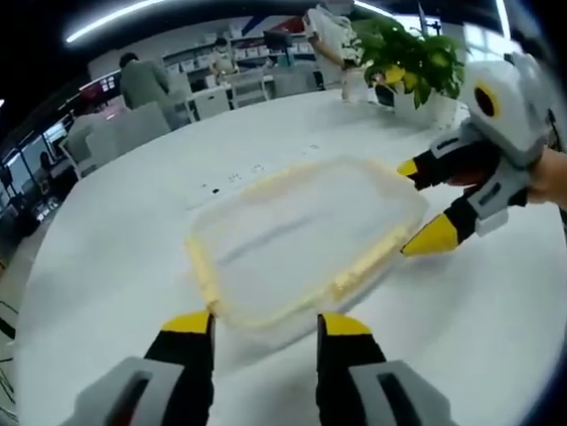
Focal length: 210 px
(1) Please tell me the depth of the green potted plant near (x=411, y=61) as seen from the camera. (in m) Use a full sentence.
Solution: From the viewpoint of this photo, the green potted plant near (x=411, y=61) is 0.343 meters away.
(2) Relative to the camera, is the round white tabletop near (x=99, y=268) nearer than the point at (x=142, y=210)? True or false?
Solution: True.
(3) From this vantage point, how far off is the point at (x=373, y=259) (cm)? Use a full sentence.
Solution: The point at (x=373, y=259) appears at a camera distance of 12.3 centimeters.
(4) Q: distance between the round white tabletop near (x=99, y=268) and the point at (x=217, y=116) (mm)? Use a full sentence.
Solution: The distance from the round white tabletop near (x=99, y=268) to the point at (x=217, y=116) is 764 millimeters.
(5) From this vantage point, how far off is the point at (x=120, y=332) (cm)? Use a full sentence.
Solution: Along the camera's viewing axis, the point at (x=120, y=332) is 14.5 centimeters out.
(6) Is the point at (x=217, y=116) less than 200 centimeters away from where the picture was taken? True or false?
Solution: True.
